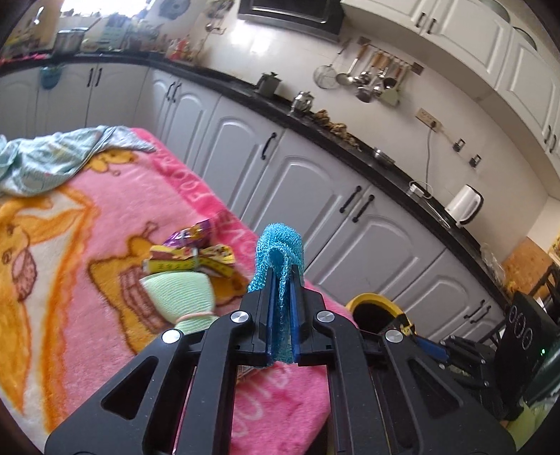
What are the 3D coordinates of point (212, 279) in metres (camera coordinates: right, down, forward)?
(-0.097, 0.074, 0.299)

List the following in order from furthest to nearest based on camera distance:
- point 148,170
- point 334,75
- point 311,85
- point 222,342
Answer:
point 311,85
point 334,75
point 148,170
point 222,342

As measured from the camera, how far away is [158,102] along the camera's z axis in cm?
109.4

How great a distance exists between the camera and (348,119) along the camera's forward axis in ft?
3.837

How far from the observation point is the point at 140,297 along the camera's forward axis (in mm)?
218

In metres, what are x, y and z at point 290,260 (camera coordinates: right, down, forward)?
(0.005, 0.017, 0.112)

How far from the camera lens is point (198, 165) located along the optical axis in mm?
1090

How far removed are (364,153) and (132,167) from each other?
1.051m

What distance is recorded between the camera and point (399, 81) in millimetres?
924

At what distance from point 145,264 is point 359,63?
4.763 feet

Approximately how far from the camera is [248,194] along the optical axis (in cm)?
99.8

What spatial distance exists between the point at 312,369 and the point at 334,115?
1.323 m

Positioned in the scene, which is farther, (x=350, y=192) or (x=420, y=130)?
(x=420, y=130)

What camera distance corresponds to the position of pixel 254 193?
981mm

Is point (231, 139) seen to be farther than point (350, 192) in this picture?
Yes

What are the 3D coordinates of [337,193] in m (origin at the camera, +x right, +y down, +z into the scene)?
(0.219, -0.128, 0.808)

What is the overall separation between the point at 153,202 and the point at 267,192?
2.078 feet

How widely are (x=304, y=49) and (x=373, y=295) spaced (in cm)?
149.2

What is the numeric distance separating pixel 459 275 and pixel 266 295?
93.7 cm

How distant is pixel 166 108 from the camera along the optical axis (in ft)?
3.540

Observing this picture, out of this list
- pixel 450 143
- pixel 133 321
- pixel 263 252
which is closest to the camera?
pixel 263 252

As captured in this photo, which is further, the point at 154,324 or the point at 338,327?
the point at 154,324

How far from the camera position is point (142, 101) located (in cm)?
116.8
